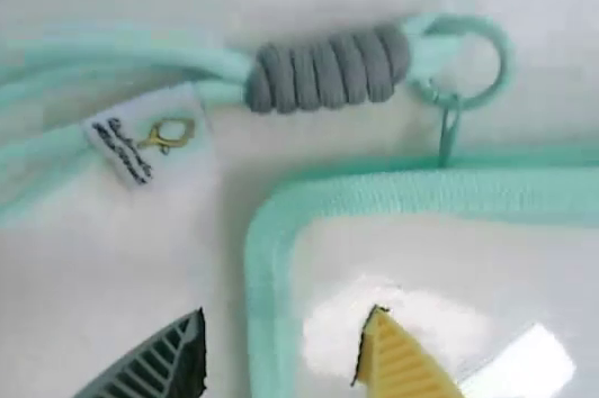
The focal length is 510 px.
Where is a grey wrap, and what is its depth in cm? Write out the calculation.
Location: (331, 69)
Endpoints: (247, 82), (409, 59)
Apparent size = √((409 − 247)² + (82 − 59)²) = 164 px
Physical size ≈ 4.3 cm
Depth = focal length × physical size / apparent size = 510 × 4.3 / 164 = 13.4 cm
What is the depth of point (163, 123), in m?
0.142
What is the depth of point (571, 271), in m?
0.164
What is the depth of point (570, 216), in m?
0.156
